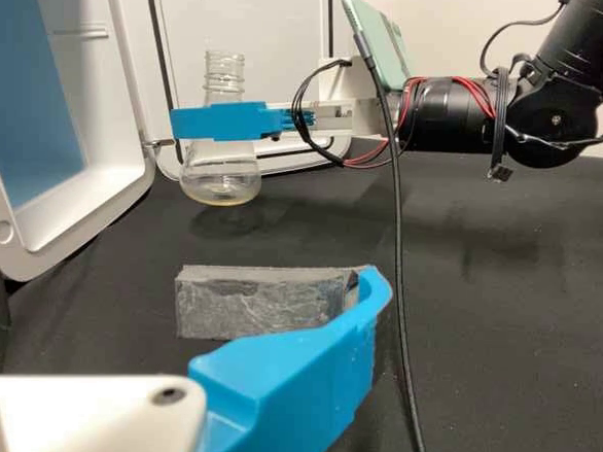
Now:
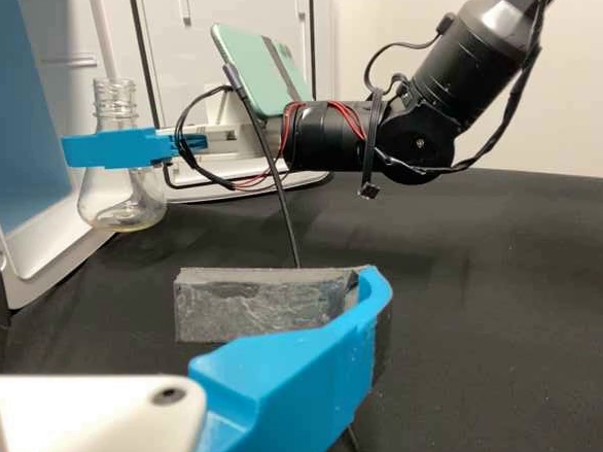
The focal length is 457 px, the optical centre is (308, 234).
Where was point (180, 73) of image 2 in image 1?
[194, 46]
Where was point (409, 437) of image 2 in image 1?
[425, 421]
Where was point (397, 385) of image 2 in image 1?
[414, 368]
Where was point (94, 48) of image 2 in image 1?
[106, 19]
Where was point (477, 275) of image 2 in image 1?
[501, 257]
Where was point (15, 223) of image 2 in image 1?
[25, 199]
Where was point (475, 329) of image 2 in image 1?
[498, 313]
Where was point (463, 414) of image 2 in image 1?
[484, 400]
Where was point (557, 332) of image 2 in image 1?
[586, 317]
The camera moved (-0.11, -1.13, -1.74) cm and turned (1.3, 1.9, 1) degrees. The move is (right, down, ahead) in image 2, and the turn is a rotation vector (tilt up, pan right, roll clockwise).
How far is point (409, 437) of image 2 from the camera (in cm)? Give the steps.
Match in image 1: (425, 421)
Lens distortion: small
Without the rotation = (425, 421) rotated by (-1.3, -1.9, -1) degrees = (413, 430)
Shift in y = 430 - 437 = -7 px, too small to triangulate
Estimated depth: about 28.7 cm
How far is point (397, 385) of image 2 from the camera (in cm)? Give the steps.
Match in image 1: (414, 368)
Lens distortion: small
Without the rotation = (414, 368) rotated by (-1.3, -1.9, -1) degrees = (401, 377)
Shift in y = 377 - 385 = -8 px, too small to triangulate
Estimated depth: about 32.4 cm
